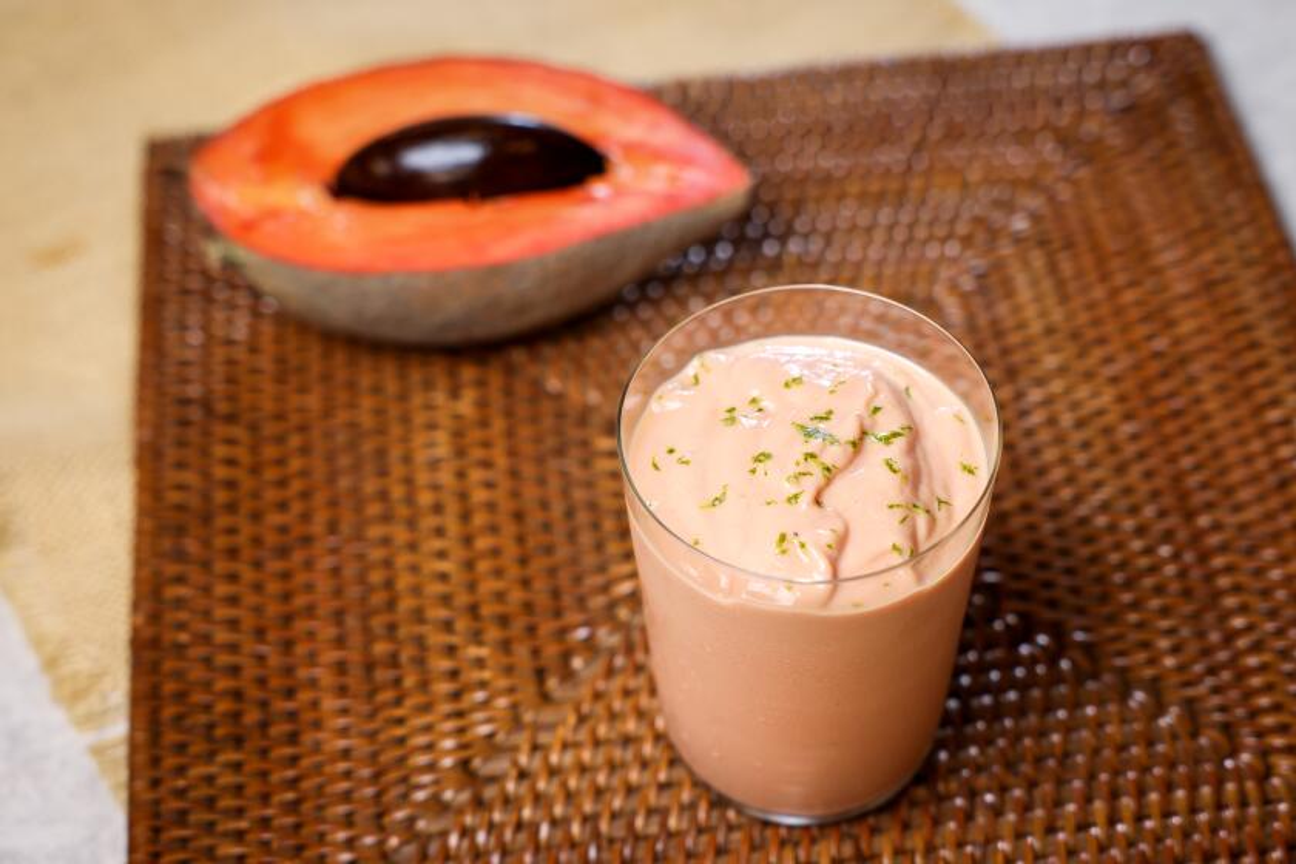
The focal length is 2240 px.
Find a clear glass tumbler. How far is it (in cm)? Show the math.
Pixel: (793, 661)
Edge pixels: (793, 823), (816, 286)
Apparent size = √((816 - 793)² + (823 - 286)²) = 537 px
Physical size ≈ 12.1 cm
Distance from the camera = focal length · physical size / apparent size = 2240 · 12.1 / 537 = 50.5 cm
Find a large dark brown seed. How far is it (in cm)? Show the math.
Pixel: (466, 162)
Edge pixels: (340, 172), (599, 153)
Apparent size = √((599 - 340)² + (172 - 153)²) = 260 px
Physical size ≈ 7.2 cm
Distance from the camera = focal length · physical size / apparent size = 2240 · 7.2 / 260 = 62.0 cm
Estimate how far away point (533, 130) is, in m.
0.622
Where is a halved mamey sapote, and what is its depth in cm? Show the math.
Pixel: (459, 196)
Edge pixels: (199, 205), (750, 182)
Apparent size = √((750 - 199)² + (205 - 182)²) = 551 px
Physical size ≈ 15.2 cm
Distance from the camera = focal length · physical size / apparent size = 2240 · 15.2 / 551 = 61.8 cm
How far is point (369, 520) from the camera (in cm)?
59.5
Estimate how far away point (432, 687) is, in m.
0.561
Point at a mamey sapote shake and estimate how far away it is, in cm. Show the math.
Pixel: (806, 537)
Edge pixels: (796, 820), (815, 287)
Apparent size = √((815 - 796)² + (820 - 287)²) = 533 px
Physical size ≈ 11.7 cm
Distance from the camera = focal length · physical size / apparent size = 2240 · 11.7 / 533 = 49.2 cm
